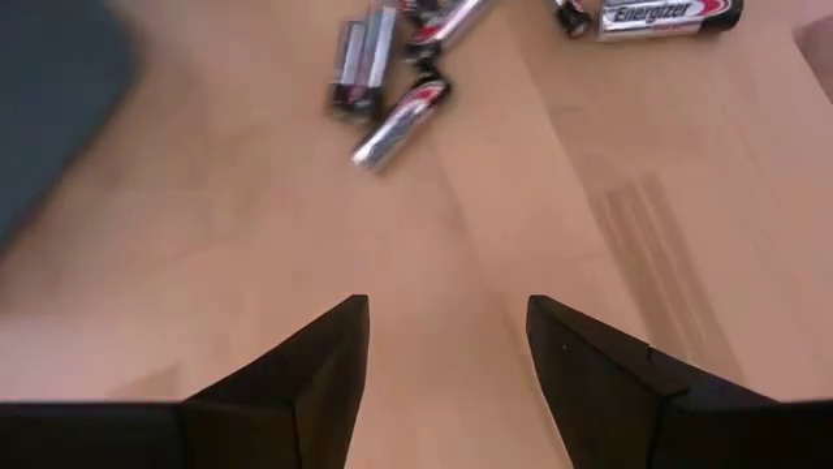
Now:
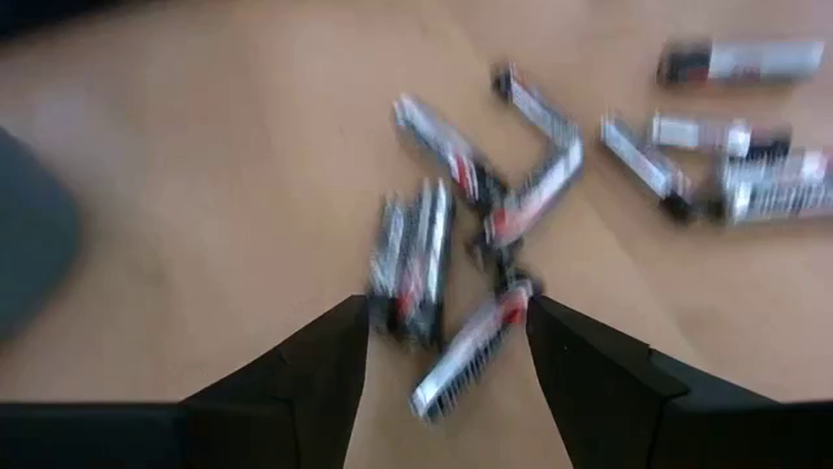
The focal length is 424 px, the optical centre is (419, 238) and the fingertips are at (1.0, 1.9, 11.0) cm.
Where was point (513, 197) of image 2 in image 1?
[442, 9]
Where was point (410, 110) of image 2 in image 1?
out of view
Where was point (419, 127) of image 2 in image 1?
out of view
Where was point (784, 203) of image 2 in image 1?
[643, 19]
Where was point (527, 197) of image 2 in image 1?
[453, 9]
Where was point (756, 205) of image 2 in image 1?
[620, 19]
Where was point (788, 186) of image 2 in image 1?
[651, 5]
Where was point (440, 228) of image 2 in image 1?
[383, 36]
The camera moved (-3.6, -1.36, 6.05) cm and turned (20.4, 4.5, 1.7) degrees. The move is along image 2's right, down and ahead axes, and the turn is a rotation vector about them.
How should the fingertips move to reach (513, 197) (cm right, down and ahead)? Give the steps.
Match in image 1: (442, 9)
Lens distortion: small
With the camera's turn undone = (442, 9) rotated by (-20.4, -4.5, -1.7) degrees = (404, 179)
Shift in x = 404 − 513 = -109 px
Pixels from centre = 404 − 419 = -15 px
Depth = (focal length × move right − pixels from centre × move ahead) / shift = (424 × (-3.6) − (-15) × 6.05) / (-109) = (-1526.4 − (-90.75)) / (-109) = -1435.65 / (-109) = 13.2 cm
Right of the camera = (x − centre x) × depth / focal length = (513 − 419) × 13.2 / 424 = 2.9 cm
Down from the camera = (y − centre y) × depth / focal length = (197 − 238) × 13.2 / 424 = -1.3 cm
From the fingertips = (right, down, depth) − fingertips = (2.9, -1.3, 13.2) − (1.0, 1.9, 11.0) = (1.9, -3.2, 2.2) cm
Would the fingertips close on that exact spot? no
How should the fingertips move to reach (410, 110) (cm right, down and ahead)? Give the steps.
Match in image 1: out of view, so can't triangulate
Estimated depth ≈ 15.0 cm
Right of the camera = (x − centre x) × depth / focal length = (410 − 419) × 15.0 / 424 = -0.3 cm
Down from the camera = (y − centre y) × depth / focal length = (110 − 238) × 15.0 / 424 = -4.5 cm
From the fingertips = (right, down, depth) − fingertips = (-0.3, -4.5, 15.0) − (1.0, 1.9, 11.0) = (-1.3, -6.4, 4.0) cm
Would the fingertips close on that exact spot? no
